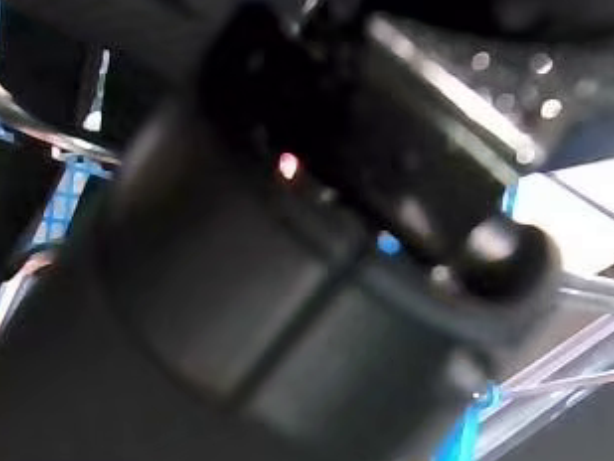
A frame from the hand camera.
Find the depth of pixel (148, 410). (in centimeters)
4.8

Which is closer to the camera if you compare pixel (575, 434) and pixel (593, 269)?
pixel (575, 434)

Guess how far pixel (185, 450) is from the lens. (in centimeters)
4.8

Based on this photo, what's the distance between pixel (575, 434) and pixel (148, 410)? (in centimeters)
62.1

